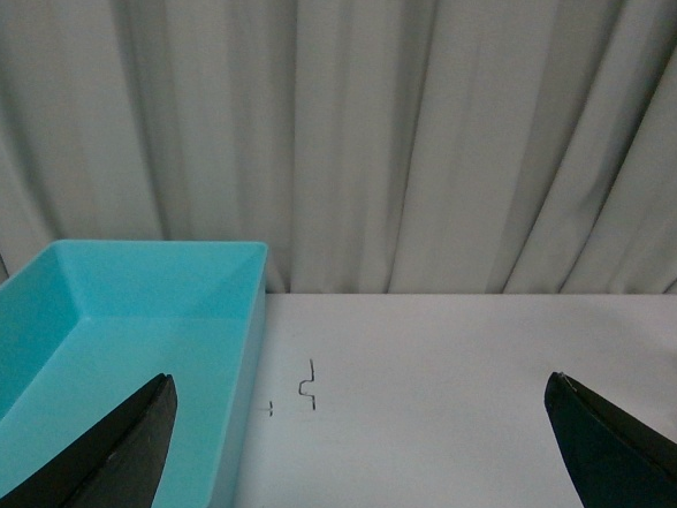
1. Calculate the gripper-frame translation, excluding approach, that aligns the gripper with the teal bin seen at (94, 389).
left by 22.3 centimeters, then down by 24.8 centimeters
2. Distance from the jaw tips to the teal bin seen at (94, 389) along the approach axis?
25.9 centimeters
